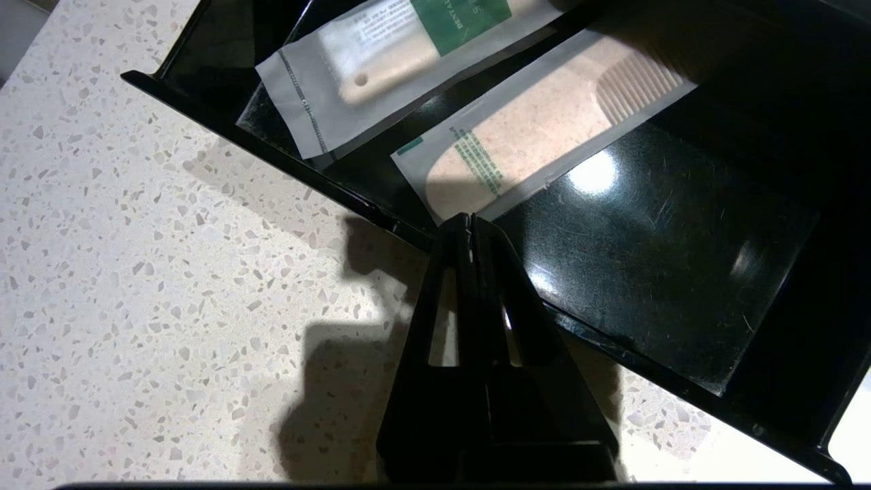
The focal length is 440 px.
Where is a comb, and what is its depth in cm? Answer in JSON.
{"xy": [544, 128], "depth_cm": 14.2}
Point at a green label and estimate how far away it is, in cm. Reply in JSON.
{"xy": [461, 20], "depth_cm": 14.4}
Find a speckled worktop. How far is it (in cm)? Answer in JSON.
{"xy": [135, 273], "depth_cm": 17.3}
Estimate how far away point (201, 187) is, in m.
0.175
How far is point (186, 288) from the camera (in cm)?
17.1
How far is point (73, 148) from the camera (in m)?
0.180
